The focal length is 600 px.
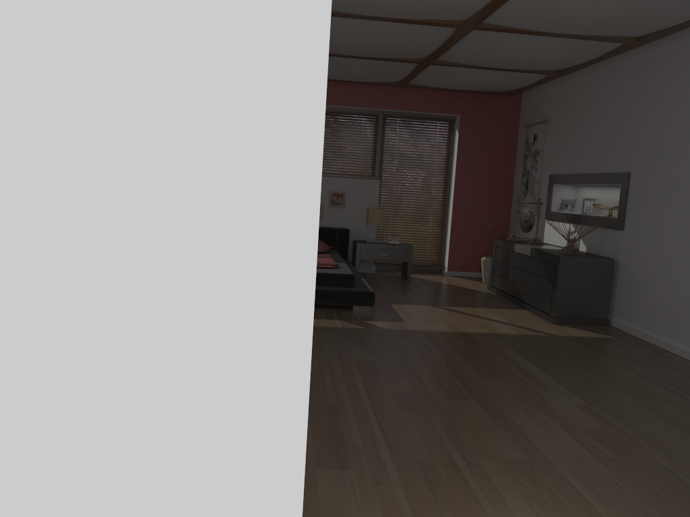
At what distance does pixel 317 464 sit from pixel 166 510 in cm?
107

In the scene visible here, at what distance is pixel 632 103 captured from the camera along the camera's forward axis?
524cm

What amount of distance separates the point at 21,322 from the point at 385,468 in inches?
60.6

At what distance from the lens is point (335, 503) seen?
6.79 ft

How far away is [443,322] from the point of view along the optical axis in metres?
5.09

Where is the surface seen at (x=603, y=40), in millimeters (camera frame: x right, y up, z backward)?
(2031, 1719, -4697)

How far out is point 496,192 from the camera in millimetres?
7884

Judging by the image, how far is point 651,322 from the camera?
481 centimetres

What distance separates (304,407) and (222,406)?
18cm

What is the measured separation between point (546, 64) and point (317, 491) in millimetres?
4778

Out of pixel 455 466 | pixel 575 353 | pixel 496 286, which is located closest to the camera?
pixel 455 466

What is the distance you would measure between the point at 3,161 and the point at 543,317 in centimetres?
499

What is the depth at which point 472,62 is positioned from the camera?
5.74m

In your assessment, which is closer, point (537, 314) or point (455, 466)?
point (455, 466)

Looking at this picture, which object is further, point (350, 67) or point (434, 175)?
point (434, 175)

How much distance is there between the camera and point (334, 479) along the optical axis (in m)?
2.24

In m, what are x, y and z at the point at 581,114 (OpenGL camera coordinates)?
(2.43, 1.48, -6.14)

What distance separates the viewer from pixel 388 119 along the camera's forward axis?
25.6 feet

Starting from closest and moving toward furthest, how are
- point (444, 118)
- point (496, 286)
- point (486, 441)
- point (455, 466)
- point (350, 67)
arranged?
point (455, 466)
point (486, 441)
point (350, 67)
point (496, 286)
point (444, 118)

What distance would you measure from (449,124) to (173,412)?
7.12 meters

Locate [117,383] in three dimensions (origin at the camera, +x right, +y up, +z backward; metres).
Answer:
(-0.50, -0.27, -1.31)

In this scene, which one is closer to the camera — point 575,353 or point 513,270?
point 575,353

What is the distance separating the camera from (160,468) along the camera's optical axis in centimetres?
134
